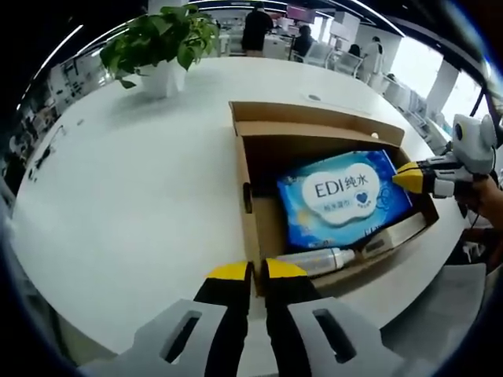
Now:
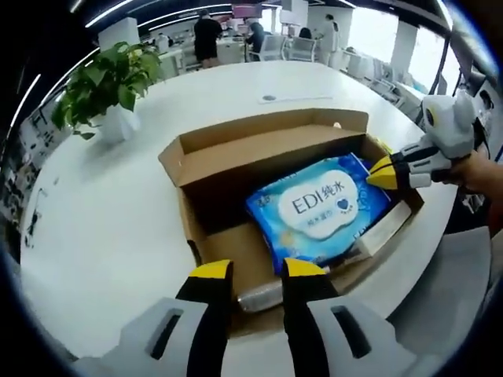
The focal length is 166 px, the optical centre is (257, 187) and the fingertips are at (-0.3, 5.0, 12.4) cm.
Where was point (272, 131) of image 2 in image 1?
[317, 124]
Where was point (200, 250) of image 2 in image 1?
[251, 196]
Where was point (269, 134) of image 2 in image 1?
[315, 126]
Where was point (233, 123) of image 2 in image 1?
[287, 106]
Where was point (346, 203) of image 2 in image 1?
[365, 198]
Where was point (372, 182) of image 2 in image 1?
[398, 182]
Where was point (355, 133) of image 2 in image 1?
[390, 143]
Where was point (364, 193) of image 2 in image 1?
[386, 192]
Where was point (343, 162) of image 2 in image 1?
[372, 157]
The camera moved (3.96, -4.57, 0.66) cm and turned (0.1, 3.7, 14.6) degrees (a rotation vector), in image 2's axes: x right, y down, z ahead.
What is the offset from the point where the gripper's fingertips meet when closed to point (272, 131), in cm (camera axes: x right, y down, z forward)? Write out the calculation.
Same point in image 1: (317, 124)
Lens distortion: too large to triangulate
Depth by eye ≈ 33.1 cm
Right of the camera ≈ 3.1 cm
Down from the camera ≈ -11.6 cm
From the fingertips = (right, down, depth) − fingertips = (3.1, -11.6, 33.1) − (-0.3, 5.0, 12.4) = (3.4, -16.6, 20.7) cm
Is that point where the fingertips would close? no
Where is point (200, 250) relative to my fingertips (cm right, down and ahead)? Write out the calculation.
Same point in image 1: (251, 196)
Lens distortion: too large to triangulate
Depth by eye ≈ 13.9 cm
Right of the camera ≈ -5.3 cm
Down from the camera ≈ 5.9 cm
From the fingertips = (right, down, depth) − fingertips = (-5.3, 5.9, 13.9) − (-0.3, 5.0, 12.4) = (-5.0, 0.9, 1.5) cm
Is that point where the fingertips would close? no
